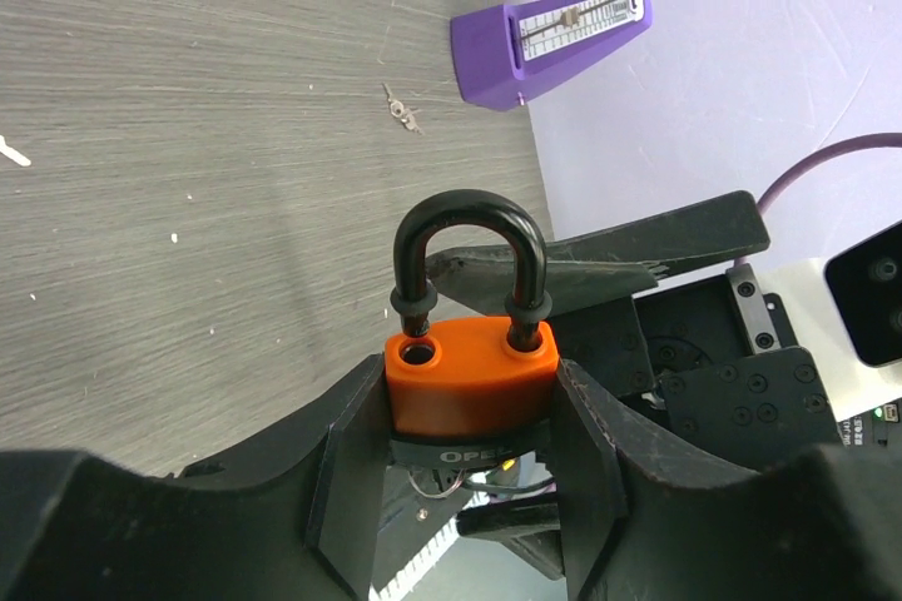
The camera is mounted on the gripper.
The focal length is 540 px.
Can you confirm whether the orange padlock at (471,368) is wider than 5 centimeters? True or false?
False
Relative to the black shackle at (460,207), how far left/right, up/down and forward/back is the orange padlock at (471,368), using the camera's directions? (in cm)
0.2 centimeters right, 3.3 centimeters down and 2.4 centimeters forward
